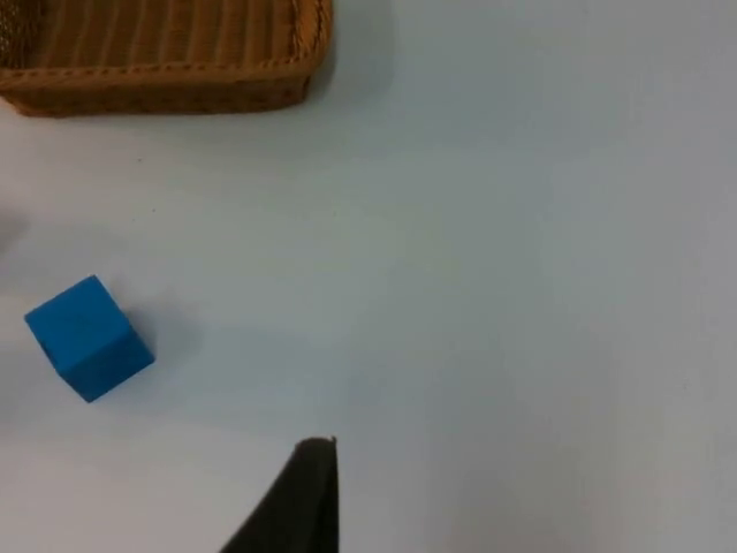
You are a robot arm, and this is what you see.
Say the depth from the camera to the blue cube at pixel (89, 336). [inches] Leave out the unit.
16.7
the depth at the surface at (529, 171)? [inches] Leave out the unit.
21.1
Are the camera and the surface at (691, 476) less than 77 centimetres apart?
yes
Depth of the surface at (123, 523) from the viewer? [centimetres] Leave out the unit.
41.7
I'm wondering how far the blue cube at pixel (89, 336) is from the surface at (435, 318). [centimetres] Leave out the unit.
22.0
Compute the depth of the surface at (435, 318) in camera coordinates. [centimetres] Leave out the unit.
47.7
